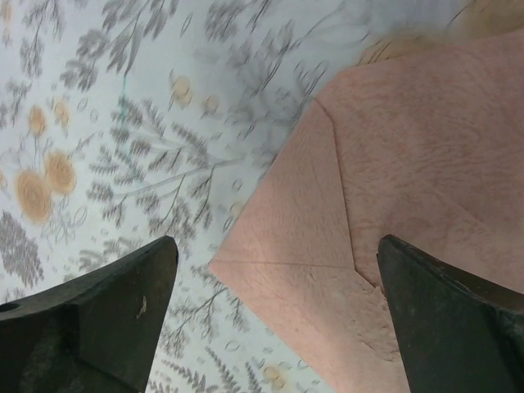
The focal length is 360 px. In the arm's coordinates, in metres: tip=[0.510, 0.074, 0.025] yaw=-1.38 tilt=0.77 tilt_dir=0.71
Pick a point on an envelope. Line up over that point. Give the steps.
Envelope: pixel (453, 151)
Spot straight below the gripper: (297, 229)
Gap right in the image ≈ 0.063 m
Gap up in the image ≈ 0.040 m
Image right, in the arm's axes = (cos(yaw), sin(yaw)) = (cos(-1.38), sin(-1.38)) = (0.190, -0.982)
Image up, in the arm's axes = (-sin(yaw), cos(yaw)) = (0.982, 0.190)
Move = gap right × image right + gap up × image up = 0.063 × (0.190, -0.982) + 0.040 × (0.982, 0.190) = (0.051, -0.054) m
New position = tip + move = (0.510, 0.074) + (0.051, -0.054) = (0.561, 0.020) m
Length of the move = √(0.051² + (-0.054)²) = 0.074 m
Lined up to begin with (within 0.02 m)? 0.074 ≥ 0.02, so no
